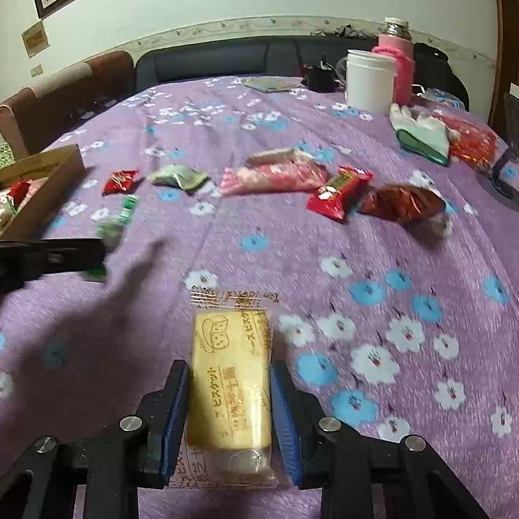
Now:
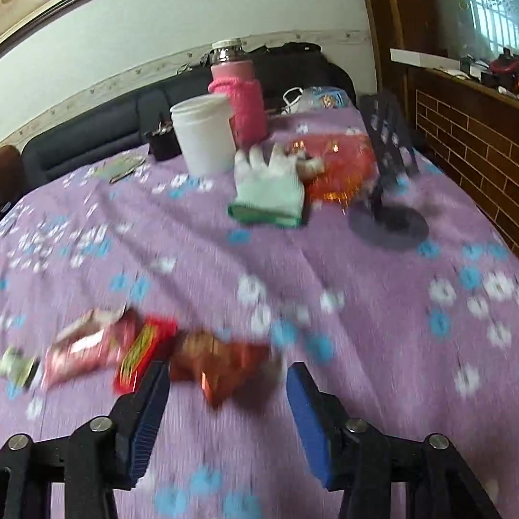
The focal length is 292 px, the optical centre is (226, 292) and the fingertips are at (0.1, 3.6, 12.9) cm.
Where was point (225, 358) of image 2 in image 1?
[423, 200]
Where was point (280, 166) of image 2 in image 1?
[430, 123]
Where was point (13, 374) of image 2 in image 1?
[180, 179]
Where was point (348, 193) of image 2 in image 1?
[477, 161]
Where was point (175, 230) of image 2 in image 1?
[349, 132]
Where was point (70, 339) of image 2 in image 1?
[264, 162]
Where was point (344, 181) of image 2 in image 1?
[474, 153]
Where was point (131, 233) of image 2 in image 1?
[305, 123]
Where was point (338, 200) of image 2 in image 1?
[469, 162]
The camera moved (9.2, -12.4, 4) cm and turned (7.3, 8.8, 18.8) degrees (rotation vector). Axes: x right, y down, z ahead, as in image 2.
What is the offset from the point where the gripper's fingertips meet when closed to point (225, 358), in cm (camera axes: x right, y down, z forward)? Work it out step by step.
In image 1: (423, 200)
Lens distortion: too large to triangulate
Depth by eye ≈ 15.9 cm
Right of the camera = (x - centre x) · depth / focal length = (225 - 226) · 15.9 / 292 = -0.1 cm
Down from the camera = (y - centre y) · depth / focal length = (358 - 292) · 15.9 / 292 = 3.6 cm
From the fingertips = (right, down, depth) - fingertips = (-0.1, 3.6, 15.9) - (0.1, 3.6, 12.9) = (-0.2, 0.0, 3.0) cm
Would the fingertips close on that exact spot? no
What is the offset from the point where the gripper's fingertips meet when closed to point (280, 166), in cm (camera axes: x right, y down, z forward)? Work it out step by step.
In image 1: (430, 123)
Lens distortion: too large to triangulate
Depth by eye ≈ 29.9 cm
Right of the camera ≈ 5.9 cm
Down from the camera ≈ -13.9 cm
From the fingertips = (right, down, depth) - fingertips = (5.9, -13.9, 29.9) - (0.1, 3.6, 12.9) = (5.8, -17.5, 17.0) cm
Would the fingertips close on that exact spot? no
